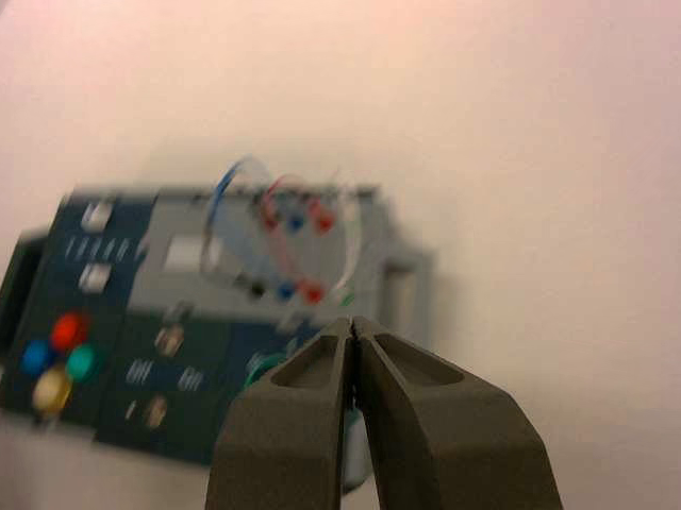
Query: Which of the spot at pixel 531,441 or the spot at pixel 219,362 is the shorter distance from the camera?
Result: spot at pixel 531,441
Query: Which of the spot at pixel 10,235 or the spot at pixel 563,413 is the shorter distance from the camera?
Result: spot at pixel 563,413
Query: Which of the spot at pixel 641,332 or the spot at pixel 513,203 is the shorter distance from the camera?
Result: spot at pixel 641,332
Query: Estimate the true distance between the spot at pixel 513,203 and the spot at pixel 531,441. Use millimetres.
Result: 367
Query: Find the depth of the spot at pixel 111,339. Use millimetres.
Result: 359
